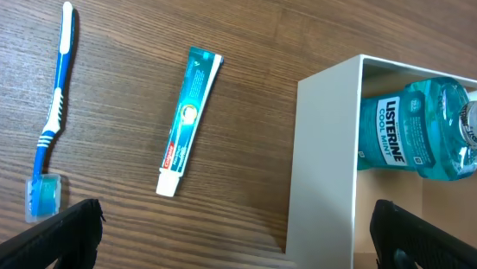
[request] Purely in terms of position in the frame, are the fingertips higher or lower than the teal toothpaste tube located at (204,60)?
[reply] Lower.
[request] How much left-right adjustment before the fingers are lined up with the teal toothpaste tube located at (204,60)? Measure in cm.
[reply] left: 3.3
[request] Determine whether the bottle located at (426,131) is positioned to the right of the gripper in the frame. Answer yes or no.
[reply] Yes.
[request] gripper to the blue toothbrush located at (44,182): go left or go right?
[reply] left
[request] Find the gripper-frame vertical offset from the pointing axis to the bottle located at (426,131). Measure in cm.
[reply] down: 2.6
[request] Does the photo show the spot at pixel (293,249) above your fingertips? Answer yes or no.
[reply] No.
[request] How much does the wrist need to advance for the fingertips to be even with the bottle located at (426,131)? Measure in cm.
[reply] 10.3
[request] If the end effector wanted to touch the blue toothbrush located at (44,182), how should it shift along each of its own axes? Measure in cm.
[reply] left: 15.5, down: 7.6, forward: 10.5
